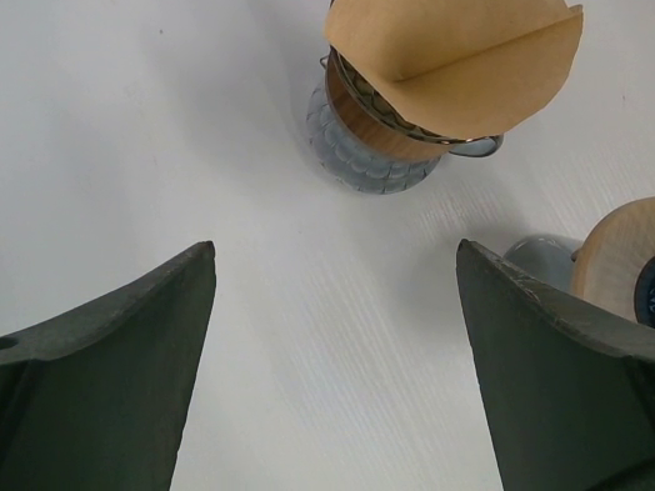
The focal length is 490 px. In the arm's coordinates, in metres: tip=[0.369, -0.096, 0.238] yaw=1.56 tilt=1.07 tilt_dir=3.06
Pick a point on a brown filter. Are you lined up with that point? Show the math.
Brown filter: at (450, 19)
Spot straight below the gripper: (301, 272)
Offset right in the image ≈ 0.070 m
Offset up in the image ≈ 0.126 m
Image right, in the arm's axes = (cos(yaw), sin(yaw)) = (cos(1.56), sin(1.56)) = (0.011, 1.000)
Image up, in the arm's axes = (-sin(yaw), cos(yaw)) = (-1.000, 0.011)
Move = offset right · image right + offset up · image up = 0.070 · (0.011, 1.000) + 0.126 · (-1.000, 0.011) = (-0.125, 0.071) m
Goal = tip + move = (0.369, -0.096) + (-0.125, 0.071) = (0.244, -0.025) m
Distance to move = √((-0.125)² + 0.071²) = 0.144 m
Lined up (within 0.02 m)? 0.144 ≥ 0.02, so no
